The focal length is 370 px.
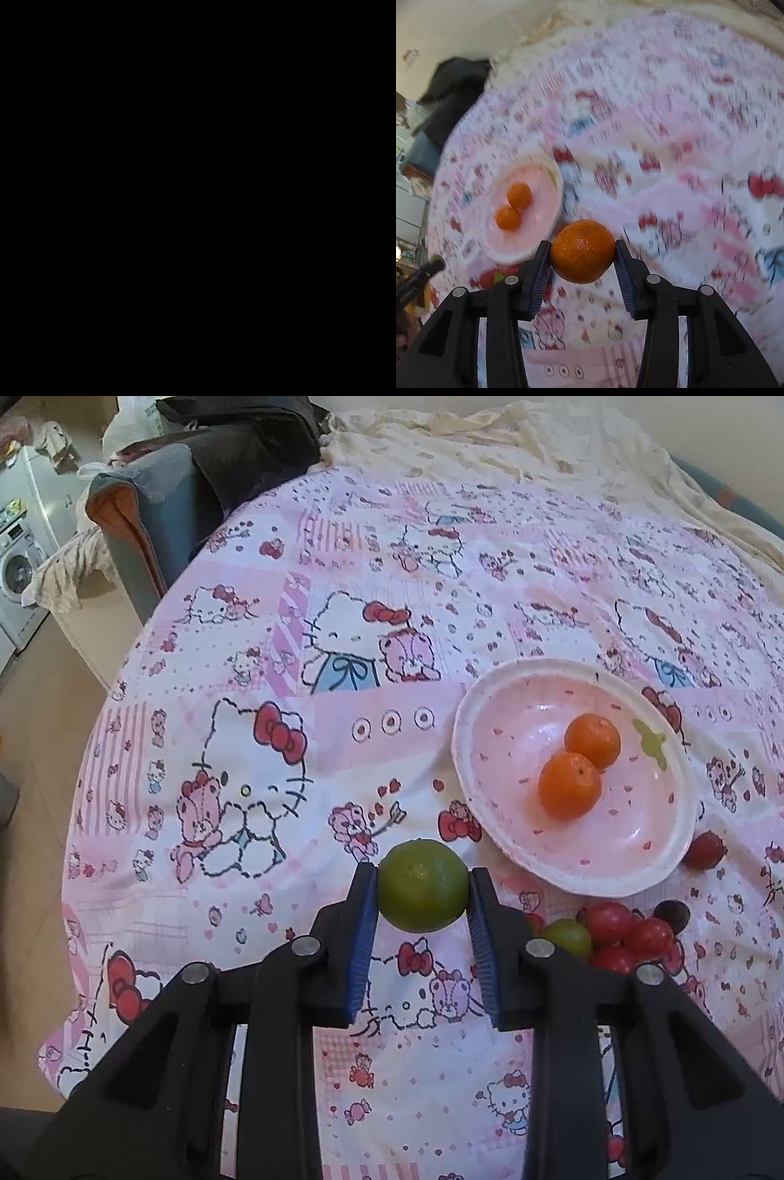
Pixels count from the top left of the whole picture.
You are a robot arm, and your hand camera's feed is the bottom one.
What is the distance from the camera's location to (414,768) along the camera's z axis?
24.7 centimetres

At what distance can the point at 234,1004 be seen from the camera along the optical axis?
0.064 meters

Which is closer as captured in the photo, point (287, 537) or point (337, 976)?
point (337, 976)

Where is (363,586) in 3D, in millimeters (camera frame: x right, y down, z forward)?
(-32, -202, 335)

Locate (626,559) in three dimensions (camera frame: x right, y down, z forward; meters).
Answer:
(0.344, -0.345, 0.394)

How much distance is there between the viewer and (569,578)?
366mm

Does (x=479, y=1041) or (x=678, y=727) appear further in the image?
(x=678, y=727)

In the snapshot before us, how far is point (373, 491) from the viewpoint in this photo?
0.500m

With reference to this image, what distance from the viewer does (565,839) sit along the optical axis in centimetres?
23.2

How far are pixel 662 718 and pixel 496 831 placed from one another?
191 millimetres

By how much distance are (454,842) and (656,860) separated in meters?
0.145

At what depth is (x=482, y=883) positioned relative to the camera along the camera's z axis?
10.7 centimetres

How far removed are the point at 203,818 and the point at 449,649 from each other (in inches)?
9.03

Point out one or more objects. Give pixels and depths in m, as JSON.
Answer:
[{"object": "pink oval bowl", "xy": [479, 734], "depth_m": 0.258}]

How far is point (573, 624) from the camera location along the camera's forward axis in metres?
0.323

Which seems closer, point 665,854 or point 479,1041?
point 479,1041

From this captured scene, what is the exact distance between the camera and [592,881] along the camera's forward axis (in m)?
0.197

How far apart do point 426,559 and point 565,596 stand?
0.166 meters
